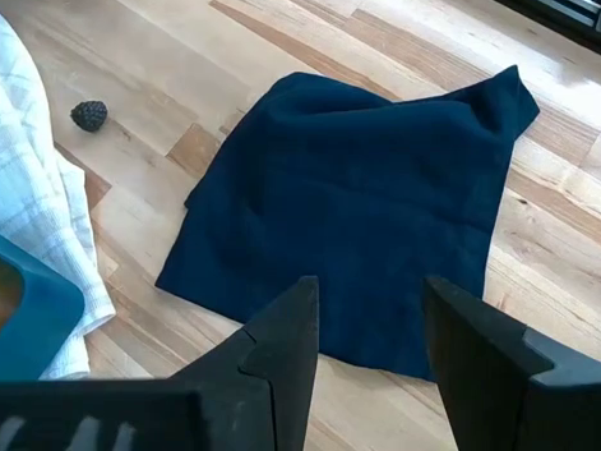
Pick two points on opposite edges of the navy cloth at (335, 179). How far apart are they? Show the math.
Physical span ≈ 21.5 cm
Edges: (227, 139), (490, 237)
Span in the image = √((490 - 227)² + (237 - 139)²) = 281 px
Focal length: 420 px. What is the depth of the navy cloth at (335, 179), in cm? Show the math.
Distance from the camera = focal length · physical span / span in the image = 420 · 21.5 / 281 = 32.1 cm
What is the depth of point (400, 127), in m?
0.295
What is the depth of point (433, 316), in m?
0.094
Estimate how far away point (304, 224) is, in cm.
30.8
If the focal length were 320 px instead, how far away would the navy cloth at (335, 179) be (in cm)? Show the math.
Distance from the camera = focal length · physical span / span in the image = 320 · 21.5 / 281 = 24.5 cm
